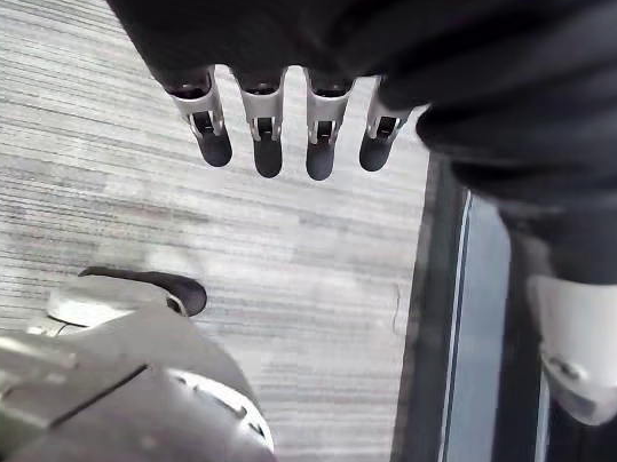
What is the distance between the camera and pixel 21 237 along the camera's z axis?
0.496 metres

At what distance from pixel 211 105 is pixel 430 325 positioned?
0.612 m

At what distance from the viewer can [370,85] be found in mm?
701

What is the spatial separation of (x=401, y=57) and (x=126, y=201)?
1.843 feet

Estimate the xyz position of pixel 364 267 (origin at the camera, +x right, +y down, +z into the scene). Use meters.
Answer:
(0.109, 0.070, 0.669)

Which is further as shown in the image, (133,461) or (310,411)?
(310,411)

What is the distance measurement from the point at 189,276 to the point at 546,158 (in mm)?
564

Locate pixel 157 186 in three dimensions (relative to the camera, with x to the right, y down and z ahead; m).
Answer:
(-0.240, -0.069, 0.559)

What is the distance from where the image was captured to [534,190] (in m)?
0.070

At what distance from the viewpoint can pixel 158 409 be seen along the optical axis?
5.16 inches

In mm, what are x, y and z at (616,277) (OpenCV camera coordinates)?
(66, 10, 74)

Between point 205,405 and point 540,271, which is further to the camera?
point 205,405

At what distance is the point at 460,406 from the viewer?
1.812ft

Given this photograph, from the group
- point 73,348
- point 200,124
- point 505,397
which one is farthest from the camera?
point 505,397

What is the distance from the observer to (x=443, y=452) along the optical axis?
0.536m

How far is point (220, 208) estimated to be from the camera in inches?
23.23

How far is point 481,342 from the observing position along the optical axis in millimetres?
575

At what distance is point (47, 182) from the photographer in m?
0.511

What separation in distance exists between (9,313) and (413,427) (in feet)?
2.249

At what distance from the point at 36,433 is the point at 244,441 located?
2.96 inches

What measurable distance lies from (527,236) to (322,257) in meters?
0.569

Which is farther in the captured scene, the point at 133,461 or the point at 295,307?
the point at 295,307

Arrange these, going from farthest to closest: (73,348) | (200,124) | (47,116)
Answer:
(47,116) > (73,348) > (200,124)
